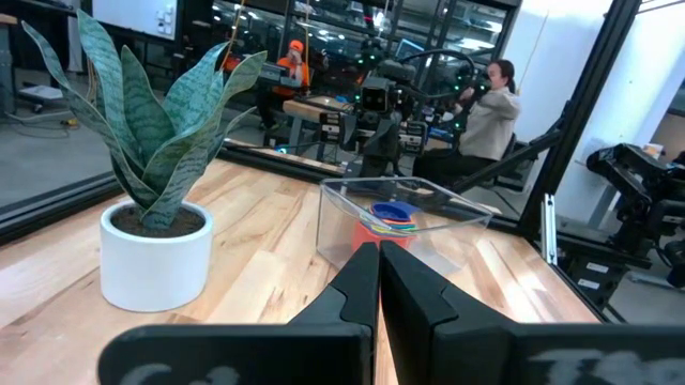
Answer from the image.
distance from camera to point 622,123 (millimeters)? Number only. 3359
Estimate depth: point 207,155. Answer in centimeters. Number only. 30.2
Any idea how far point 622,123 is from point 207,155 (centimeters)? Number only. 422.4
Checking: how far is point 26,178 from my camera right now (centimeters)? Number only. 204.9
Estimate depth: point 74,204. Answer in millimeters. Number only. 427
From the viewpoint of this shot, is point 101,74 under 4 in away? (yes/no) no
